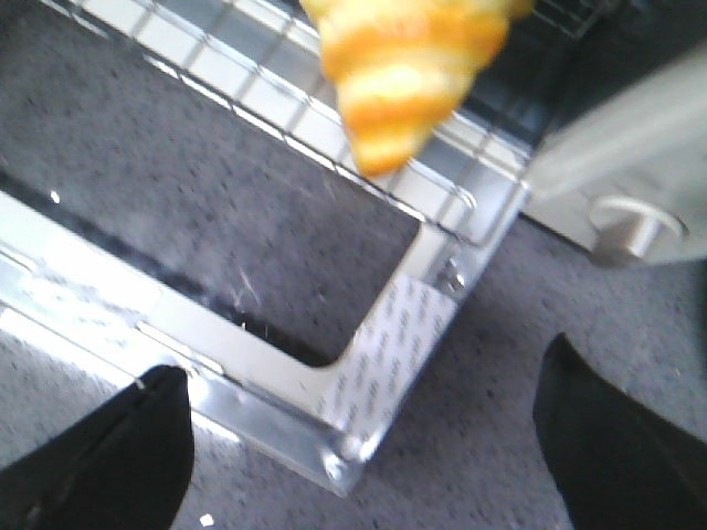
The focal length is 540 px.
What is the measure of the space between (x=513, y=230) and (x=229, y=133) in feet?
0.522

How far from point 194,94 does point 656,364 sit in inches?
11.18

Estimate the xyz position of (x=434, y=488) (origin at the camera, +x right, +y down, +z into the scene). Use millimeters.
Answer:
(42, 117, 272)

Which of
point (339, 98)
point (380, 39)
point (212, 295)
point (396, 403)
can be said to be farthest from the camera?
point (212, 295)

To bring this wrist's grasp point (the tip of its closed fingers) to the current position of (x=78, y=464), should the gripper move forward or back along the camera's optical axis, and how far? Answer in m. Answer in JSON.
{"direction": "back", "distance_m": 0.040}

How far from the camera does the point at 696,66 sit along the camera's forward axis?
0.133 meters

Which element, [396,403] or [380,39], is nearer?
[380,39]

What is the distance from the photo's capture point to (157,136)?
0.899ft

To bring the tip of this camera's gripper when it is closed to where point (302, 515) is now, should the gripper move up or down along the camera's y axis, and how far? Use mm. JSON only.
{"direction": "down", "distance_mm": 93}

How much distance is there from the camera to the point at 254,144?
28.1 cm

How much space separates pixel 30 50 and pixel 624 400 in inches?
11.76

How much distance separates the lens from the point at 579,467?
97 millimetres

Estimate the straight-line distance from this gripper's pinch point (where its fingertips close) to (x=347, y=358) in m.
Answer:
0.123

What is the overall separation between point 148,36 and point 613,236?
0.214m

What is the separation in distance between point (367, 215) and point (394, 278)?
5.1 cm

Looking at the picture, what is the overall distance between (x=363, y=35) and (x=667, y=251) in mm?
147

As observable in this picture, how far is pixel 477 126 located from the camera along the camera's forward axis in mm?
254

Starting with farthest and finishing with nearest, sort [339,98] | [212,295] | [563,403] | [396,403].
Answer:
1. [212,295]
2. [396,403]
3. [339,98]
4. [563,403]

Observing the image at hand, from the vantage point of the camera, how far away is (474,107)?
25.6cm

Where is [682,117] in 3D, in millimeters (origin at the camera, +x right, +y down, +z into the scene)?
(90, -37, 149)

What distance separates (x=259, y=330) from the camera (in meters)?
0.266

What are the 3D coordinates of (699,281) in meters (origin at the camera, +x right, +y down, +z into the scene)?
(0.196, 0.016, 0.307)

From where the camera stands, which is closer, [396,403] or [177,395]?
[177,395]

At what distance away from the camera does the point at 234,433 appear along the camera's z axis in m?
0.230

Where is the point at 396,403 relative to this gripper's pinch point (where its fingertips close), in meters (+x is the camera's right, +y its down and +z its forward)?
(0.017, 0.033, 0.117)

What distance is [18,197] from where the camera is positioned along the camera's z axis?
25.9cm
